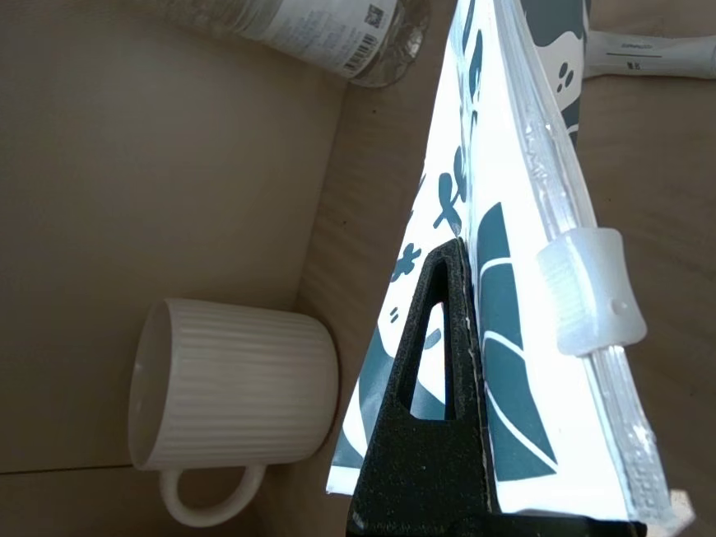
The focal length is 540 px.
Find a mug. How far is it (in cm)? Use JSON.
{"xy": [234, 380], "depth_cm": 27.1}
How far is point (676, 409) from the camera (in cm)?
15.9
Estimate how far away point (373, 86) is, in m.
0.314
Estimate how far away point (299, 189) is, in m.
0.363
